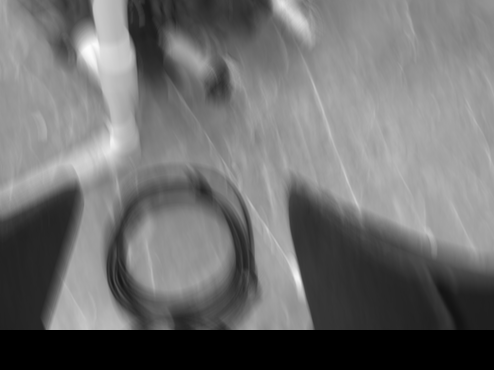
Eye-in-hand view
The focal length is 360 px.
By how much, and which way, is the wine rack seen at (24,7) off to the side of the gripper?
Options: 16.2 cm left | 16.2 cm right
16.2 cm left
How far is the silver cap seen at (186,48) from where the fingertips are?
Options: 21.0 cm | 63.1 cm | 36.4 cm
21.0 cm
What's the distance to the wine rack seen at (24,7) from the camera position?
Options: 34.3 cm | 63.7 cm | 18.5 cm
34.3 cm
